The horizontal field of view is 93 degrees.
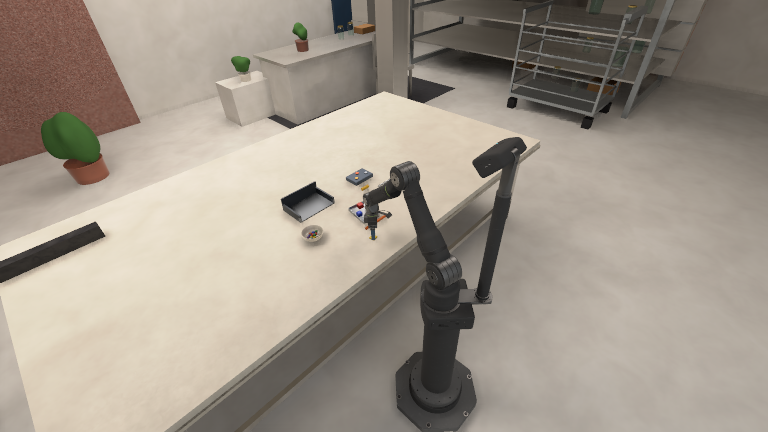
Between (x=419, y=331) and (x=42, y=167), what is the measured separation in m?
4.890

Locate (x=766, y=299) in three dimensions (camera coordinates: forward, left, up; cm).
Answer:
(256.5, -269.2, -58.8)

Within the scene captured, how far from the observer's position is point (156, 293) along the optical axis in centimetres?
175.9

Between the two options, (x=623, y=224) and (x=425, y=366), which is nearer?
(x=425, y=366)

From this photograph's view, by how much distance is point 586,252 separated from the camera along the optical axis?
2976mm

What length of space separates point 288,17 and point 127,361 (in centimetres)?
634.9

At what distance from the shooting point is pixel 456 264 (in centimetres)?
145.6

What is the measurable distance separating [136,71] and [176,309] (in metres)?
4.878

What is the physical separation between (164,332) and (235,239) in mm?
608

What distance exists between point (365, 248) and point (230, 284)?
695mm

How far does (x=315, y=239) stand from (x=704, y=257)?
3.065 meters

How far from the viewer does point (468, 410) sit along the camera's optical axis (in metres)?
1.997

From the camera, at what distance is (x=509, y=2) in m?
6.587

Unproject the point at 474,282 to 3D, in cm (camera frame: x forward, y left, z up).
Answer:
(276.3, -68.6, -50.4)

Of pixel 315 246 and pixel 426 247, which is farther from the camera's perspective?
pixel 315 246

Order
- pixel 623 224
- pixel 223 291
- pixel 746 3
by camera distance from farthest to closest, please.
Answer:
pixel 746 3 → pixel 623 224 → pixel 223 291

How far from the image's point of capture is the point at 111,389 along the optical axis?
4.573 ft

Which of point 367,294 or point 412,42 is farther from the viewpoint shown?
point 412,42

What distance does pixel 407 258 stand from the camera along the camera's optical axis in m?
2.982

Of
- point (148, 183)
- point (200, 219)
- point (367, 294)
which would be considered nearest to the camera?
point (200, 219)

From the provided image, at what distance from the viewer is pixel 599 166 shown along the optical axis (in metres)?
3.995

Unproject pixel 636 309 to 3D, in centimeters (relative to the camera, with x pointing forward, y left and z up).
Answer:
(253.2, -175.4, -65.0)

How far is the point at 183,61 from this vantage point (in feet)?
17.887
